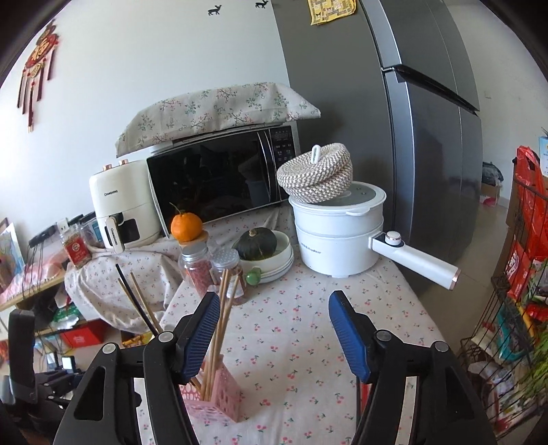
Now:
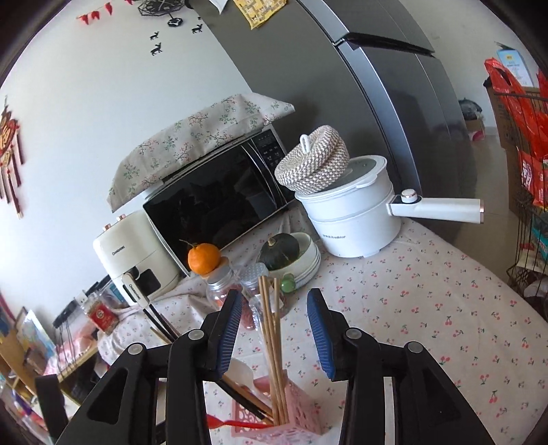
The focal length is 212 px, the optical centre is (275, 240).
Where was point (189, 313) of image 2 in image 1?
[158, 272]
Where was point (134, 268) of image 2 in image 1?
[120, 214]
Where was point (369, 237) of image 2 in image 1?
[343, 261]
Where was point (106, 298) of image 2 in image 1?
[86, 233]
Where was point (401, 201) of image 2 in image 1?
[384, 240]
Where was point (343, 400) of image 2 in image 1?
[265, 398]
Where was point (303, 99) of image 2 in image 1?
[332, 109]
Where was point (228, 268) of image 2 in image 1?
[205, 244]
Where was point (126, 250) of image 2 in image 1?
[118, 195]
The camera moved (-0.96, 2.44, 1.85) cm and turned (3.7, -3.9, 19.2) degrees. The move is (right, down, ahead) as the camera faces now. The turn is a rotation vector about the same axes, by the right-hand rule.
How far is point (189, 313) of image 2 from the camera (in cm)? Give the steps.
Same point in image 1: (158, 272)
Lens distortion: too large to triangulate
Depth ≈ 59.2 cm
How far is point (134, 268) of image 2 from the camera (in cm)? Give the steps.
Same point in image 1: (120, 214)
Lens distortion: too large to triangulate
Depth ≈ 55.2 cm
